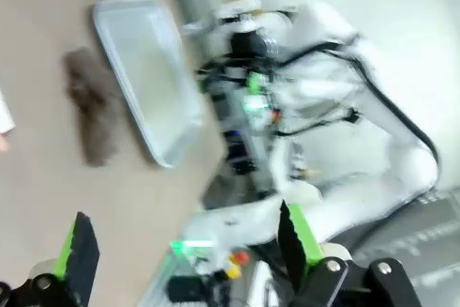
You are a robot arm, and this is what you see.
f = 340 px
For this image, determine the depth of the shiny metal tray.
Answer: 75.2 centimetres.
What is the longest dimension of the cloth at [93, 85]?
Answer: 18.8 centimetres.
